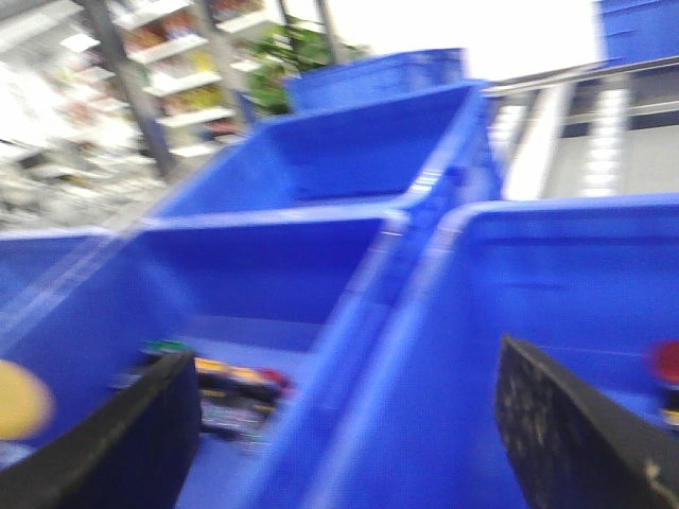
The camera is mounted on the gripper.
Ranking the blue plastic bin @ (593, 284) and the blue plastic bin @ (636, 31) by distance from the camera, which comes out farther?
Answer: The blue plastic bin @ (636, 31).
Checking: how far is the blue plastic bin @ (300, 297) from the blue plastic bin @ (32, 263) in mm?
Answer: Roughly 483 millimeters.
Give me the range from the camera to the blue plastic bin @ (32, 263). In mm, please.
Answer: Roughly 821 millimeters.
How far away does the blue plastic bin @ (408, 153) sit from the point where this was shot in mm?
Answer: Roughly 796 millimeters.
